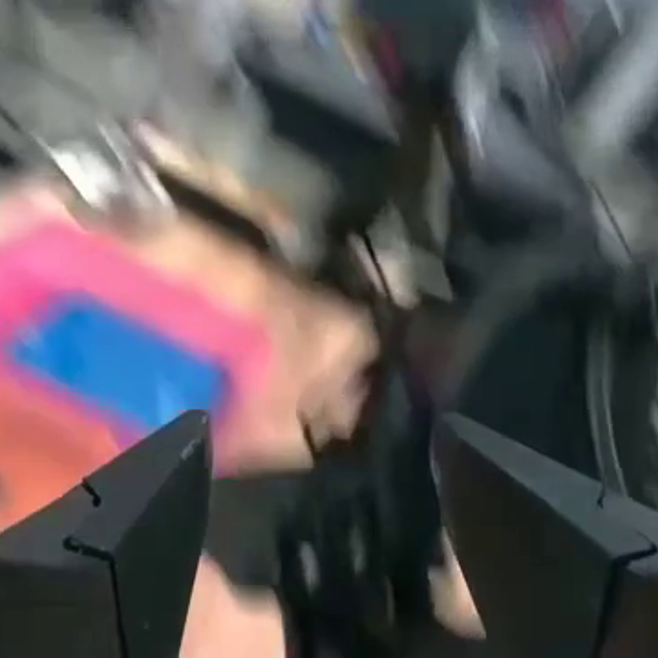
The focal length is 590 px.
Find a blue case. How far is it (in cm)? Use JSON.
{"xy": [90, 348], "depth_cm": 54.1}
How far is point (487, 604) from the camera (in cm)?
8.6
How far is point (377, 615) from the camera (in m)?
0.222
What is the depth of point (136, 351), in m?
0.567
